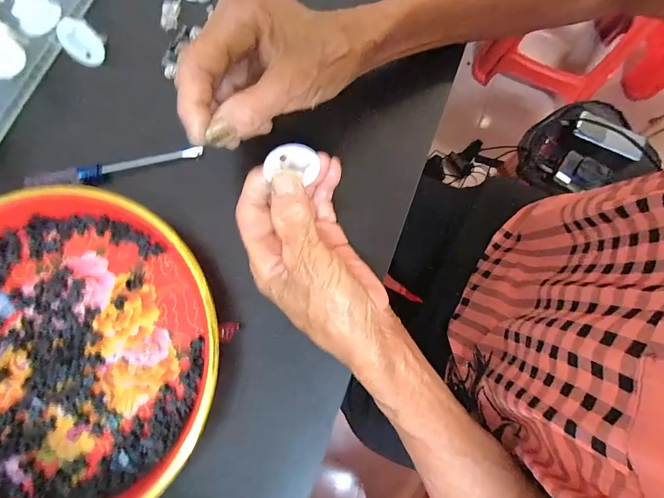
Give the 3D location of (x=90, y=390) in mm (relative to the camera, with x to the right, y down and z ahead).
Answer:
(-162, 95, 243)

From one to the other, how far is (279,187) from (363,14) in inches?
4.88

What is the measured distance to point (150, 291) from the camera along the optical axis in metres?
0.256

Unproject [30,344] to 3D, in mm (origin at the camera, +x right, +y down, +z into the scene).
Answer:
(-206, 65, 247)

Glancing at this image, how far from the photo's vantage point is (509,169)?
1024 mm

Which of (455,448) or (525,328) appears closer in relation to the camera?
(455,448)

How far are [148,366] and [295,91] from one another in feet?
0.669

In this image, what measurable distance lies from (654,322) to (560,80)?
3.490 feet

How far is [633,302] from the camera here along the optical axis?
200 mm

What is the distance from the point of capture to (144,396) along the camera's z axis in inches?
9.57

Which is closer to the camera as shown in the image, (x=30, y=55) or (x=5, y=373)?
(x=5, y=373)

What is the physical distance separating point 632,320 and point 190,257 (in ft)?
0.847

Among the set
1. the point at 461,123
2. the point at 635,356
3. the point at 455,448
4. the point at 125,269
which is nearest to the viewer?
the point at 635,356

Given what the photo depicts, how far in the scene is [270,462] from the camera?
1.594ft

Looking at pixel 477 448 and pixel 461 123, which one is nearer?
pixel 477 448

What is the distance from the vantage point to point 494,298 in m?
0.358

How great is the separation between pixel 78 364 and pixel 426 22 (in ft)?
1.073

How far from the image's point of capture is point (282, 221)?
0.648ft

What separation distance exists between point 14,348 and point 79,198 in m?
0.112

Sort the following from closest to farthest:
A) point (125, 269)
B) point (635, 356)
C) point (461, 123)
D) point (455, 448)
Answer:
point (635, 356) < point (455, 448) < point (125, 269) < point (461, 123)

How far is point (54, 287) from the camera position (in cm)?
25.7

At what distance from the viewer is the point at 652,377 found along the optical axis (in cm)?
16.8

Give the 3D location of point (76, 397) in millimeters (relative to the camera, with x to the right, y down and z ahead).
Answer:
(-171, 99, 241)
